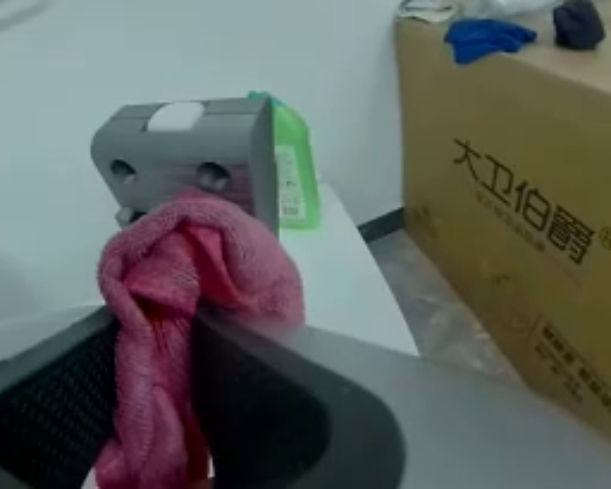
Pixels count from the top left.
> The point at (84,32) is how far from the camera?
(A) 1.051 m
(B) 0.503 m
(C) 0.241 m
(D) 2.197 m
(B)
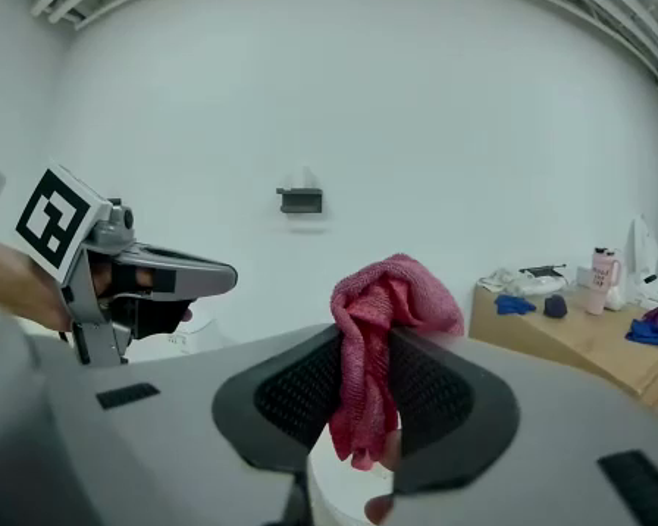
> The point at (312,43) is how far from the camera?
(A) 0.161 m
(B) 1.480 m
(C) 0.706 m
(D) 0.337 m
(C)
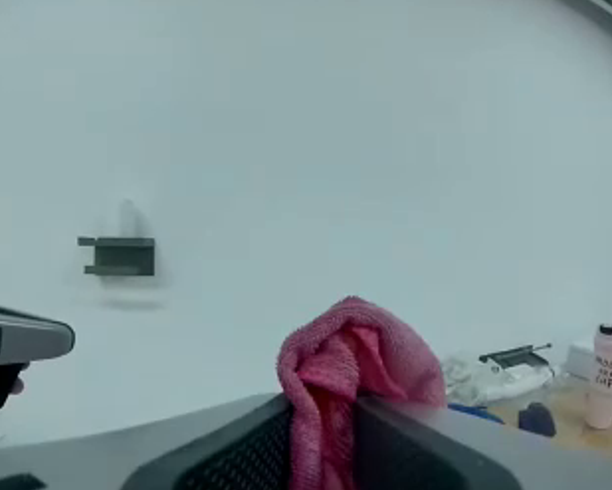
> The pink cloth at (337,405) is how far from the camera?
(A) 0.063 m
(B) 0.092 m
(B)
